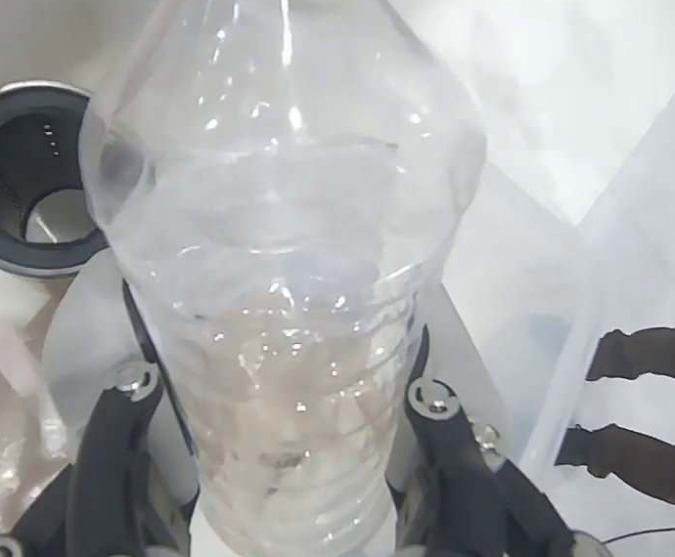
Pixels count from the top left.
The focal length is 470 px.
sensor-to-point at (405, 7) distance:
257 mm
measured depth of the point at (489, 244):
268 mm
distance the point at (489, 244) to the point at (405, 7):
138 mm
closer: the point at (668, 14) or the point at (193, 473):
the point at (193, 473)
